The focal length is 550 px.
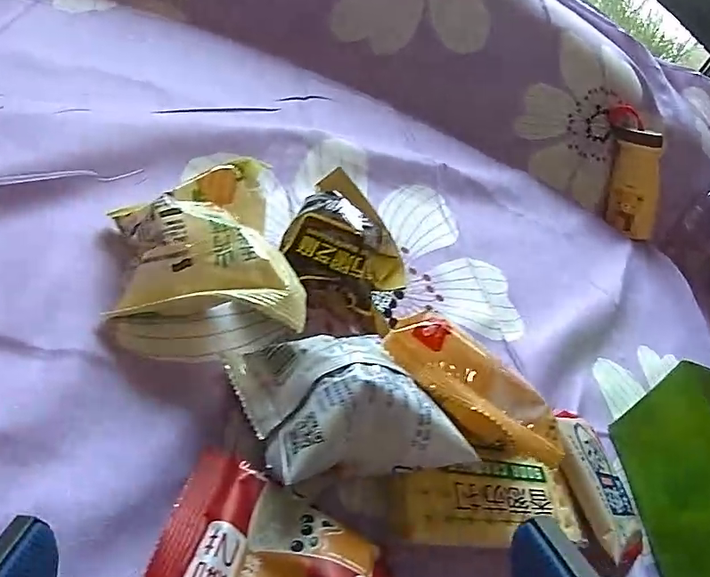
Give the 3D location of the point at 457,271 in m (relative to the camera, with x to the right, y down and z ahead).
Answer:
(0.067, -0.012, 0.353)

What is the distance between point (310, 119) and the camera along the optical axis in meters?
0.402

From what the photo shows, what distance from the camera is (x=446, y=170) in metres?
0.429

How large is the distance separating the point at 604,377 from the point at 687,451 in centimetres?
10.3

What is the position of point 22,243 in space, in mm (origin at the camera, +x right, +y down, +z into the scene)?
(-140, -24, 203)

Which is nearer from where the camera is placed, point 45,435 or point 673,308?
point 45,435

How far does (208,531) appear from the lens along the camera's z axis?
15.0cm

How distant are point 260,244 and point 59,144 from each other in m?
0.128

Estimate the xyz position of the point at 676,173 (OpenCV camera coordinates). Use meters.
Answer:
(0.437, -0.169, 0.641)

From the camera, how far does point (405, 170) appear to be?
0.399m

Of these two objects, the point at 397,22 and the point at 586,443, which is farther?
the point at 397,22

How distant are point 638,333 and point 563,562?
1.357ft

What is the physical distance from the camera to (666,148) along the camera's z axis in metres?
0.638

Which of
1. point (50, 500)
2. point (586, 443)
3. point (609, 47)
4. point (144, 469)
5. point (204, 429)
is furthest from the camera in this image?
point (609, 47)

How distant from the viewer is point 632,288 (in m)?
0.498

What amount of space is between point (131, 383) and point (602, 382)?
1.007 feet

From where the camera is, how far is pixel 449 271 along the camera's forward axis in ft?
1.139

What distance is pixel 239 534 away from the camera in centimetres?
15.5

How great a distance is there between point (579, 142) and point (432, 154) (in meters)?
0.271

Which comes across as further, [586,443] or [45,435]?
[586,443]

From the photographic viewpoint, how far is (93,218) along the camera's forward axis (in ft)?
0.761

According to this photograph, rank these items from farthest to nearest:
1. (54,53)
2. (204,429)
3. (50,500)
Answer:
1. (54,53)
2. (204,429)
3. (50,500)

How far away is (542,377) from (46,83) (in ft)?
1.145
